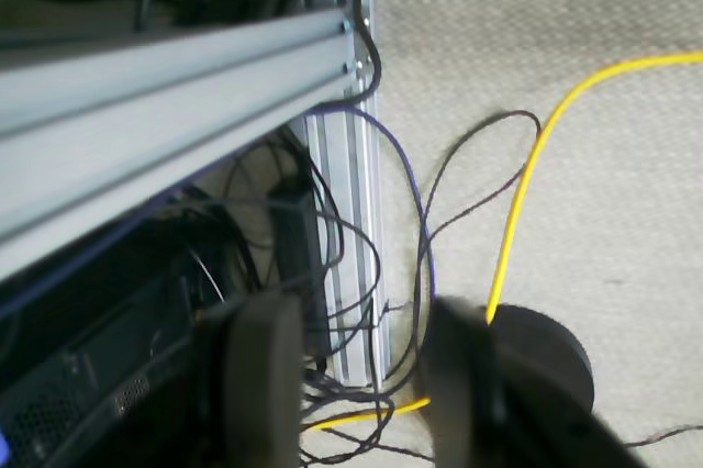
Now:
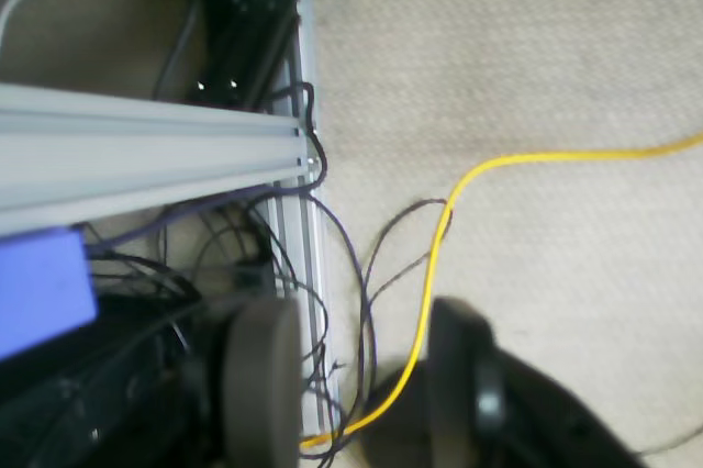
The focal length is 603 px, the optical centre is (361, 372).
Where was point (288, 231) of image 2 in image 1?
[331, 154]
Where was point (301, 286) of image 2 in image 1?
[346, 224]
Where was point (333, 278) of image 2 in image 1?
[387, 206]
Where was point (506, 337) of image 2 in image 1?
[593, 289]
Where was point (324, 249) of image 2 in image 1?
[375, 175]
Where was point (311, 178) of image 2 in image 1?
[360, 87]
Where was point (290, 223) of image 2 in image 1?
[334, 145]
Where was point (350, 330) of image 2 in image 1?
[406, 267]
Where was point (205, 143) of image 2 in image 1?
[199, 89]
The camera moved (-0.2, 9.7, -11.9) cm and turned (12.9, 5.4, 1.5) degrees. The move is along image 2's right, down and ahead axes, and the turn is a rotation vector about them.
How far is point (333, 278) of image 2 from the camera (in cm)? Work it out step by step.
In image 1: (387, 206)
Lens distortion: small
Without the rotation = (387, 206) rotated by (-12.9, -5.4, -1.5) degrees = (328, 346)
Disparity in y = 346 - 278 = 68 px
Pixels from centre = 346 - 372 = -26 px
Depth = (focal length · move down - pixels from centre · move ahead) / disparity = (603 · 9.7 - (-26) · (-11.9)) / 68 = (5849.1 - 309.4) / 68 = 5539.7 / 68 = 81.5 cm
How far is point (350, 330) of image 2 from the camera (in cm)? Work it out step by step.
In image 1: (406, 267)
Lens distortion: small
Without the rotation = (406, 267) rotated by (-12.9, -5.4, -1.5) degrees = (348, 404)
Disparity in y = 404 - 330 = 74 px
Pixels from centre = 404 - 372 = 32 px
Depth = (focal length · move down - pixels from centre · move ahead) / disparity = (603 · 9.7 - 32 · (-11.9)) / 74 = (5849.1 - (-380.8)) / 74 = 6229.9 / 74 = 84.2 cm
